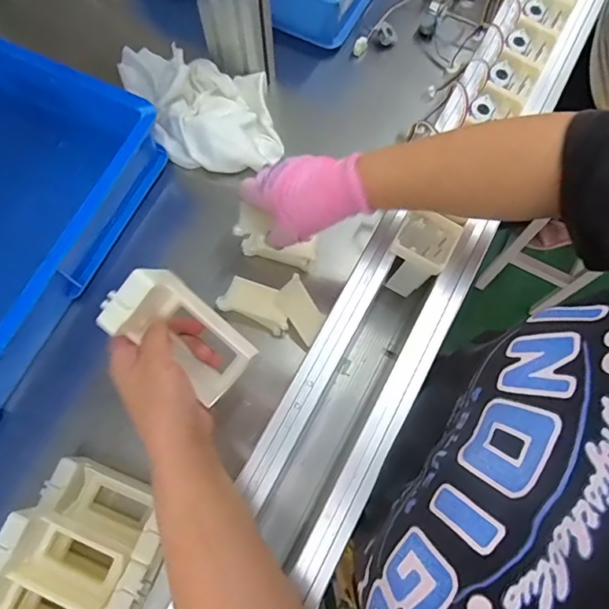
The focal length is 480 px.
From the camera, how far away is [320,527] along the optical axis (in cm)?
38.9

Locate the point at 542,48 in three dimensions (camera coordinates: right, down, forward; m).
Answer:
(0.259, -0.278, 0.524)

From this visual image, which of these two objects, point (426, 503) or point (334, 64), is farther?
point (334, 64)

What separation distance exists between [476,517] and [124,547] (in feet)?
1.10

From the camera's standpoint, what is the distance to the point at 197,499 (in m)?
0.31

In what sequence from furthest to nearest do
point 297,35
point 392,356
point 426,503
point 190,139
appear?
point 297,35
point 190,139
point 392,356
point 426,503

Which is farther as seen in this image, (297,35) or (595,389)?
(297,35)

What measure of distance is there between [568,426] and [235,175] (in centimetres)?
52.1

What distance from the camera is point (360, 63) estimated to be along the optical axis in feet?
2.35

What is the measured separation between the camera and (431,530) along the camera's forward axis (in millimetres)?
254

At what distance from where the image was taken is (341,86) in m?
0.74

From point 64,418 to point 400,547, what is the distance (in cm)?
45.5

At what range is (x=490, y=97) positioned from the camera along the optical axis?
498 mm

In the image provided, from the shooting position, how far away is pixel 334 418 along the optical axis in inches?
20.87

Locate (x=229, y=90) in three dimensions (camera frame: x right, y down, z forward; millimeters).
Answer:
(-101, -286, 646)

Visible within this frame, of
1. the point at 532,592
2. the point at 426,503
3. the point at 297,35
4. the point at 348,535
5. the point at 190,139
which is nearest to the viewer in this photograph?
the point at 532,592

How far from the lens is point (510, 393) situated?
0.27 metres

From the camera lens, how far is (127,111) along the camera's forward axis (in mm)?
562

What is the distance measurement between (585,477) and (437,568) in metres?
0.08

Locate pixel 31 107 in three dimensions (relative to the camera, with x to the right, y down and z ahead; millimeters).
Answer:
(-376, -271, 663)

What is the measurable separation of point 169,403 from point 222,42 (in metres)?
0.51

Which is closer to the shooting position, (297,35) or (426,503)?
(426,503)

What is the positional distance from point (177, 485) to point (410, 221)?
1.007 feet
